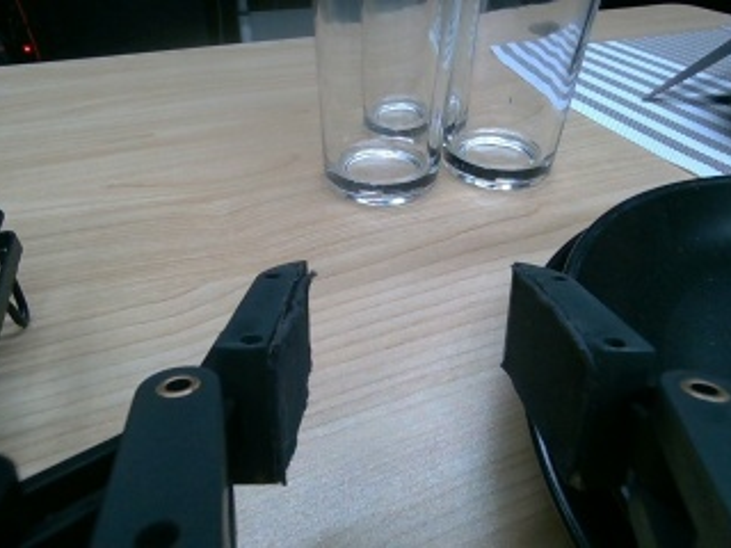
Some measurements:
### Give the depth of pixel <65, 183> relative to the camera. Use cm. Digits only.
25.0

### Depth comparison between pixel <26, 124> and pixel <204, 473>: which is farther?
pixel <26, 124>

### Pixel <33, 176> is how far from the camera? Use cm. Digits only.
25.5

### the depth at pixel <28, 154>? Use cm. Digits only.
27.4

